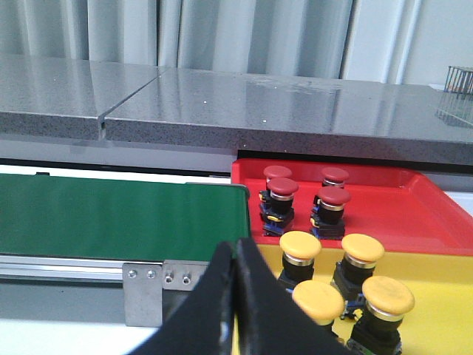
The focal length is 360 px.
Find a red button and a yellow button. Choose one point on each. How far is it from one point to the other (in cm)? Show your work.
Red button: at (334, 174), depth ≈ 47.9 cm
Yellow button: at (299, 244), depth ≈ 32.8 cm
Offset across the image ≈ 9.5 cm
Depth offset = 47.9 - 32.8 = 15.1 cm
Total distance = √(offset across the image² + depth offset²) = √(9.5² + 15.1²) = 17.8 cm
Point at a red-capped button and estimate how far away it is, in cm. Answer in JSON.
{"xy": [332, 195], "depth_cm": 42.2}
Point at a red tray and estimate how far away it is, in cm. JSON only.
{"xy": [396, 206], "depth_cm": 56.7}
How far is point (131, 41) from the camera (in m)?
1.18
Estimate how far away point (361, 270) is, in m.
0.33
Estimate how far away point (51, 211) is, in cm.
36.7
